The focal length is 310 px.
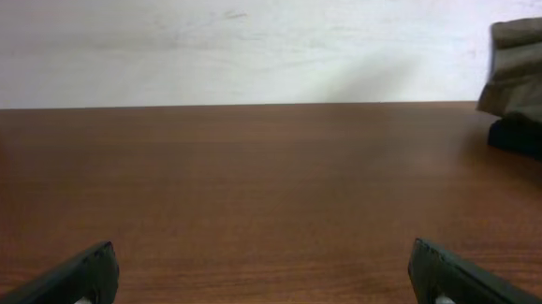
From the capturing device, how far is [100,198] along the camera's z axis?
14.97 inches

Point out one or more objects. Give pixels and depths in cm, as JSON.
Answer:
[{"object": "pale wall", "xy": [245, 36], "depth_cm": 56.5}]

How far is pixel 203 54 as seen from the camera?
580 millimetres

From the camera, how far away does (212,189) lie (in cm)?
39.6

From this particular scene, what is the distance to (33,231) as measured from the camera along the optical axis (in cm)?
33.4

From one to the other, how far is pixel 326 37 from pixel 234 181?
336mm

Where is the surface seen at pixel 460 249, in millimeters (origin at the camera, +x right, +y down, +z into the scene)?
(194, 100, 313)

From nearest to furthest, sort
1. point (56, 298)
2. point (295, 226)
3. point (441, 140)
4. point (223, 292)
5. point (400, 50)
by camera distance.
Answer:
point (56, 298), point (223, 292), point (295, 226), point (441, 140), point (400, 50)

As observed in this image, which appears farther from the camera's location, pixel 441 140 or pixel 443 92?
pixel 443 92

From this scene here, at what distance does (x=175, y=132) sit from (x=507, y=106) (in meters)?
0.531

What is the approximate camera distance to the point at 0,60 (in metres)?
0.582

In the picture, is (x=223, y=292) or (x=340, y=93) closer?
(x=223, y=292)

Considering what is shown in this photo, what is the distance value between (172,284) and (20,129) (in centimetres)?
49.1

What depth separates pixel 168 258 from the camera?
303 mm

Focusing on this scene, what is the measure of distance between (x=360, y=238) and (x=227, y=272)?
0.144 metres

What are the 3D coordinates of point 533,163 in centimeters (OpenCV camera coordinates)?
(38.3, 1.6, 44.5)

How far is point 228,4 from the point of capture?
53.6 cm

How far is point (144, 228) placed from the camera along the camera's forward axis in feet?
1.108
